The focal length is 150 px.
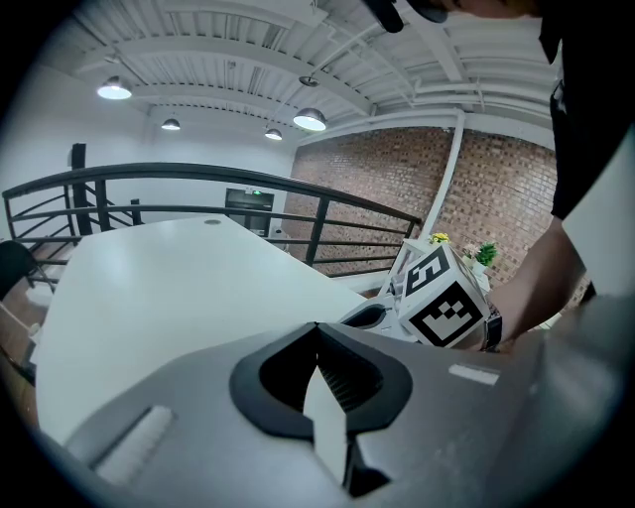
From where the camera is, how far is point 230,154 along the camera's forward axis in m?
4.222

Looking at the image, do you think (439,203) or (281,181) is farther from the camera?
(439,203)

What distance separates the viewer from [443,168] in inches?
60.73

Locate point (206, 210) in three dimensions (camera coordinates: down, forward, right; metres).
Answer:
(-0.226, 0.708, -0.607)

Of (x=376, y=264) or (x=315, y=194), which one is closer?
(x=315, y=194)

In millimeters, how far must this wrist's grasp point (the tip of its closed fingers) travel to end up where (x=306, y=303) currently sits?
191

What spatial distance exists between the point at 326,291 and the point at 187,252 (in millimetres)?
375

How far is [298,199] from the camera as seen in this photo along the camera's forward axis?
5.233m

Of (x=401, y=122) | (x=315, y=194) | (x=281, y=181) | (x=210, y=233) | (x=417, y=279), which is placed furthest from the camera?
(x=401, y=122)

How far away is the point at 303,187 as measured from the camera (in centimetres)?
90.0

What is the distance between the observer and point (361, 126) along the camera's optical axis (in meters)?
2.725

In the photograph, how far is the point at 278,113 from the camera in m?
3.408

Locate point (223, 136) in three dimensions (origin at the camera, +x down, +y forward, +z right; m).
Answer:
(-3.849, 3.815, -3.115)

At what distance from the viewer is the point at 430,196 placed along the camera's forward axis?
68.80 inches

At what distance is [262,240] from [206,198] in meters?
5.540

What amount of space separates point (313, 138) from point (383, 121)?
2922mm

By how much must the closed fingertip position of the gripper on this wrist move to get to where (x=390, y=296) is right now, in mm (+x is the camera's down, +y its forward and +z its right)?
(9, 86, 95)

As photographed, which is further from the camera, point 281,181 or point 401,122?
point 401,122

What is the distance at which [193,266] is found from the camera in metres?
0.289

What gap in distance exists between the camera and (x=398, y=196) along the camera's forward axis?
2185 millimetres

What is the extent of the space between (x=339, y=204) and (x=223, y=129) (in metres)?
4.697

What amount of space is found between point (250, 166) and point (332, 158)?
3.095 m

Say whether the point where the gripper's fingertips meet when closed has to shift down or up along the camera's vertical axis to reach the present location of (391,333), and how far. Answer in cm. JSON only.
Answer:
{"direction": "down", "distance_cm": 3.6}

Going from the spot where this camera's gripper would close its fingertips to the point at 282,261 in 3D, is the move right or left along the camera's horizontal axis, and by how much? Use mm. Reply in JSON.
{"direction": "left", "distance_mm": 105}

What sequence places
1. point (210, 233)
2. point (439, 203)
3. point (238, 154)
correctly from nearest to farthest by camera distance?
point (210, 233) < point (439, 203) < point (238, 154)

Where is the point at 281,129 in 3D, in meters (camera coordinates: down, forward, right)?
(-4.526, 4.602, -1.332)

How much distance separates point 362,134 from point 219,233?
11.915 feet
